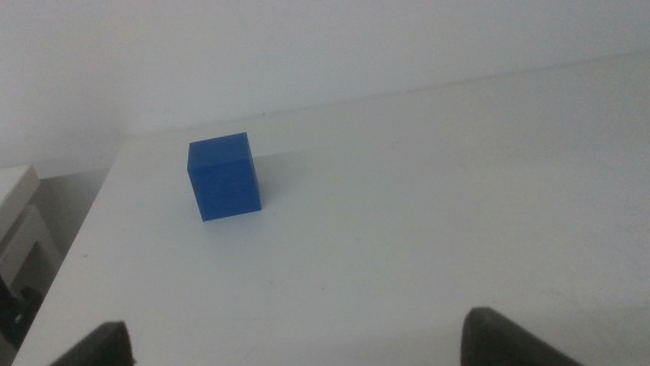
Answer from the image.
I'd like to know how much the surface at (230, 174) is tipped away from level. 84 deg
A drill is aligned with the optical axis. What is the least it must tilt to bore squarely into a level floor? 61 deg
